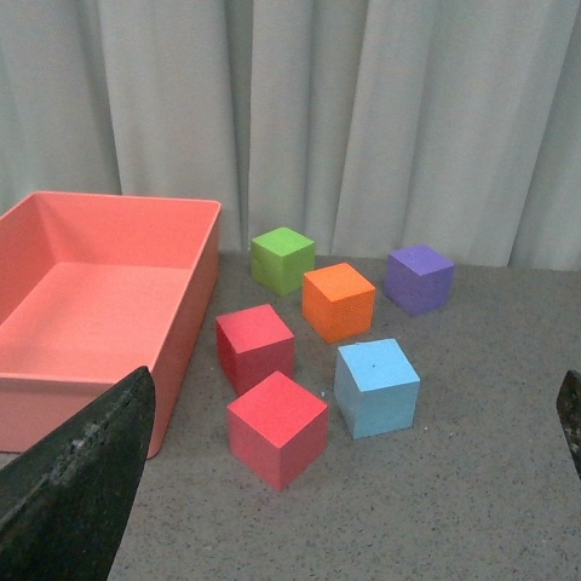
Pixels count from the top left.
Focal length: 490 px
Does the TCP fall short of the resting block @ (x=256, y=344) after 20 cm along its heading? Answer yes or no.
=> yes
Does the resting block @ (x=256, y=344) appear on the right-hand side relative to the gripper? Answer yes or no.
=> no
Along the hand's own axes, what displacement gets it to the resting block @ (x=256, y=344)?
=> 5.8 cm to the left, 19.6 cm down, 29.0 cm forward
